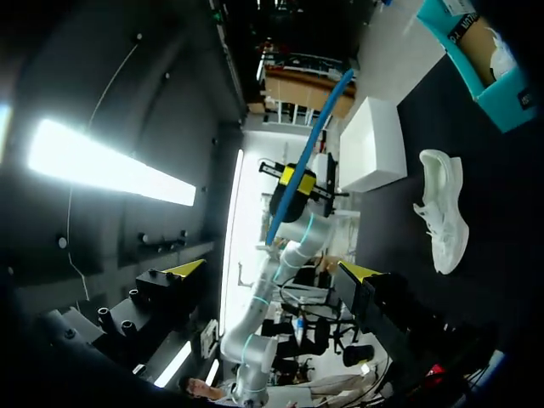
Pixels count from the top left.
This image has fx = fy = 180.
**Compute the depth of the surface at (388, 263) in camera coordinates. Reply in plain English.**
In this image, the depth of the surface at (388, 263) is roughly 0.536 metres.

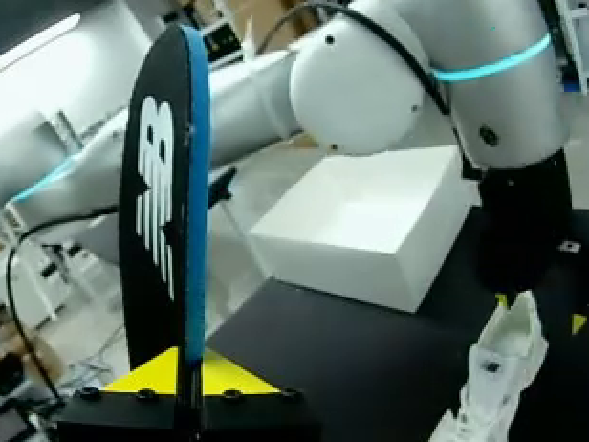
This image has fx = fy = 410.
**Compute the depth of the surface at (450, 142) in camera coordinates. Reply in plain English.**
In this image, the depth of the surface at (450, 142) is roughly 2.640 metres.

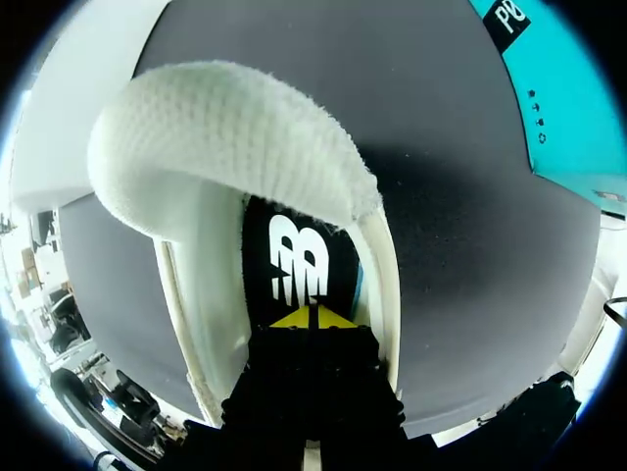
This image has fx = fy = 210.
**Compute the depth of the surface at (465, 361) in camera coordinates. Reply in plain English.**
In this image, the depth of the surface at (465, 361) is roughly 0.136 metres.

